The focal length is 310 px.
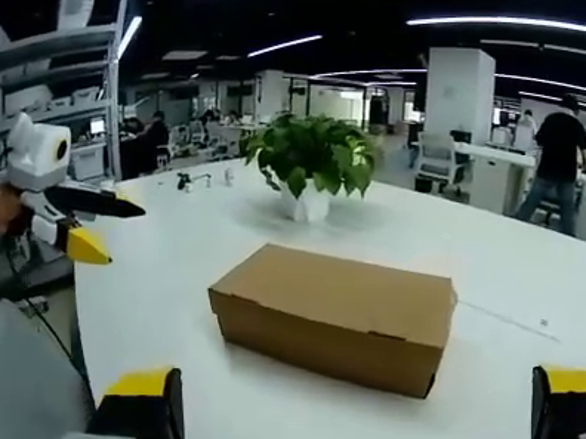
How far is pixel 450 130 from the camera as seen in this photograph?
499.9cm

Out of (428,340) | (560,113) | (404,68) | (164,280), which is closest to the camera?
(428,340)

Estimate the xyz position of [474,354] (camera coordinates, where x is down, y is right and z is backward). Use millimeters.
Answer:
(192, 248, -355)

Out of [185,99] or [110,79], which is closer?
[110,79]

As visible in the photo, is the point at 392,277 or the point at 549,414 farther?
the point at 392,277

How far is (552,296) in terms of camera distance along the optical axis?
44.5 cm

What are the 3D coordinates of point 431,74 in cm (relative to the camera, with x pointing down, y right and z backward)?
(-279.8, 246.8, -500.8)

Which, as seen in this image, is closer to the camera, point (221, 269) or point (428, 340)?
point (428, 340)

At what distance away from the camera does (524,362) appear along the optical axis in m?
0.313

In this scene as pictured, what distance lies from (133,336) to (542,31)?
5379 mm

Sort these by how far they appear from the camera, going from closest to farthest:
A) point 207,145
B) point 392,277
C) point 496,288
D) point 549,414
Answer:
point 549,414
point 392,277
point 496,288
point 207,145

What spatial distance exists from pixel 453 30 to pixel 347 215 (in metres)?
4.915

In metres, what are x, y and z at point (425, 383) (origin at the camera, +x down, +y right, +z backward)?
(0.185, 0.141, -0.291)

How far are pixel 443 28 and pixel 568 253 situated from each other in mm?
4929

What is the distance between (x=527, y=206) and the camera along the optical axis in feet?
7.374

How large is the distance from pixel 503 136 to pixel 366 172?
5309mm

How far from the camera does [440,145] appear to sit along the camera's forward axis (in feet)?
10.231

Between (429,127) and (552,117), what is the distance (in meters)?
3.553

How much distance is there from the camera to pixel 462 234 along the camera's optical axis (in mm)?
762

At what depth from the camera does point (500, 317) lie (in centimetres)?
42.0

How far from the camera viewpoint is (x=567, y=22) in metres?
2.031

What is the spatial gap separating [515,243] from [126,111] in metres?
7.231

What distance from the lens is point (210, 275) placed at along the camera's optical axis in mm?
612
